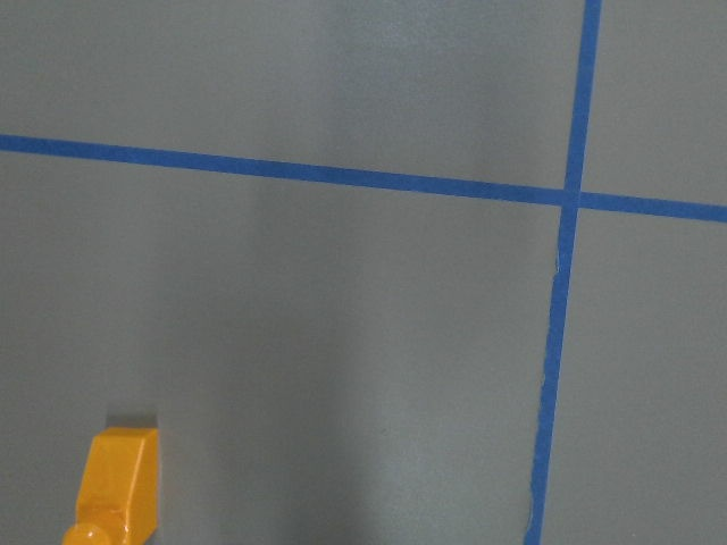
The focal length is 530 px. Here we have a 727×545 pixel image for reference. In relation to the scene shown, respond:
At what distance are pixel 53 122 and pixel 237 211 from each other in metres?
0.13

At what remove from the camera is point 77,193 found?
1.069 ft

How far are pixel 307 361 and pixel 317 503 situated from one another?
0.09 metres

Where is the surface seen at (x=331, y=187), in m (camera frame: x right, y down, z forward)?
(-0.021, -0.051, 0.322)

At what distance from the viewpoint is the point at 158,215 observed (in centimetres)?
32.5

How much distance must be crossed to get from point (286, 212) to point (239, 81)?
3.39 inches

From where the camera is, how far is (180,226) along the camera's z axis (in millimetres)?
325

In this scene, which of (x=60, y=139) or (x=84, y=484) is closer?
(x=84, y=484)

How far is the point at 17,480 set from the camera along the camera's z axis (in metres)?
0.33

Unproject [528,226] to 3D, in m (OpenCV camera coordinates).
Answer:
(0.100, -0.027, 0.319)

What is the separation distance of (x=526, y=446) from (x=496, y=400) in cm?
3.4

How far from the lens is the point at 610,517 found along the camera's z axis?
0.32 meters

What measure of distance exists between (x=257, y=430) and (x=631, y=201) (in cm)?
26.8

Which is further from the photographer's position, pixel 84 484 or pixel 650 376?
pixel 650 376

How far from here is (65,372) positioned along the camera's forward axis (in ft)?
1.07

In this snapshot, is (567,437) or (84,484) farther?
(567,437)

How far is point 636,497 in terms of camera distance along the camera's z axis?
0.32m

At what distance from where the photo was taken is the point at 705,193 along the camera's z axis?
0.32 meters

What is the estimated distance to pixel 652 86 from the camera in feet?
1.03

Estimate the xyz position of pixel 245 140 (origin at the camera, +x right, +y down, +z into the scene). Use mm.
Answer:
(-73, -80, 323)

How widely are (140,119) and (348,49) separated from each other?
13.5cm
